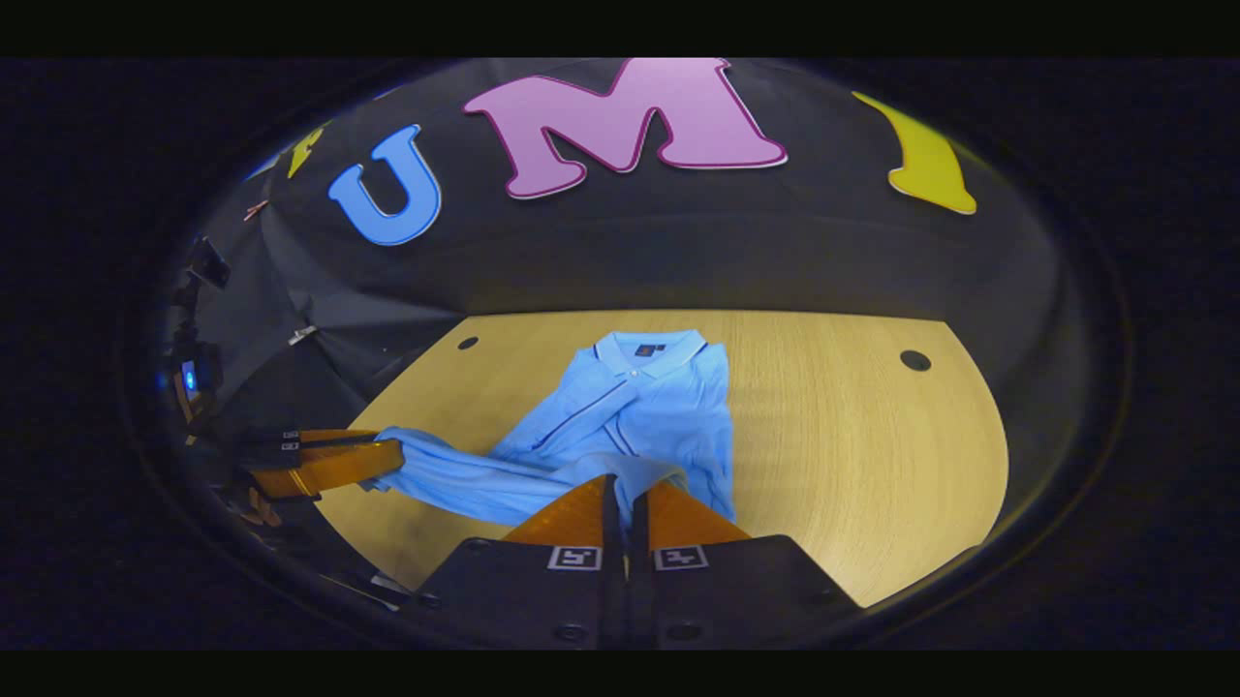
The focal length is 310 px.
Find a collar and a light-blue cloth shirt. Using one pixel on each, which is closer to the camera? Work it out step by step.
Collar: pixel (686, 342), depth ≈ 47.9 cm
Light-blue cloth shirt: pixel (631, 422), depth ≈ 37.8 cm
Compare the depths: 37.8 < 47.9
Closer: light-blue cloth shirt
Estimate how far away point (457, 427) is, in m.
0.451
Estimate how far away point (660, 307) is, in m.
0.575
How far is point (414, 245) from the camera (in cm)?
50.8
